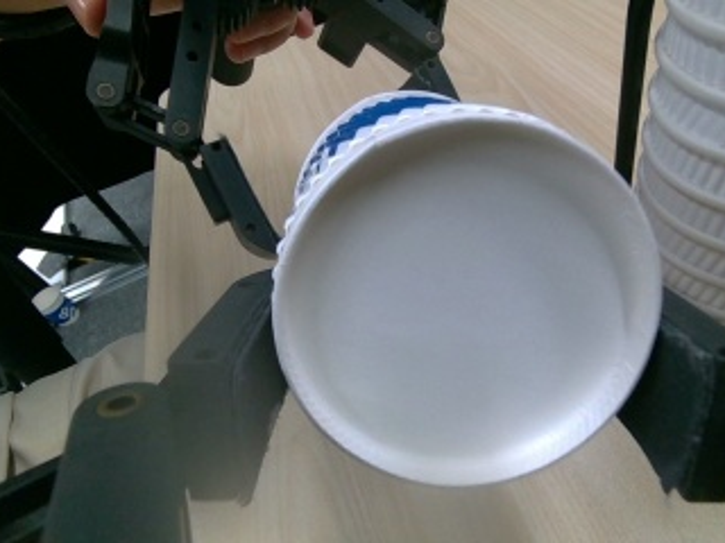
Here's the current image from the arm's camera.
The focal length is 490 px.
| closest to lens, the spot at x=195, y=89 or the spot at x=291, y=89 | The spot at x=195, y=89 |
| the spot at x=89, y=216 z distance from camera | 157.3 cm |
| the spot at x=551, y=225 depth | 6.8 cm |
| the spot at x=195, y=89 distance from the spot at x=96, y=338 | 122.4 cm |
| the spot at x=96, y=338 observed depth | 120.8 cm |
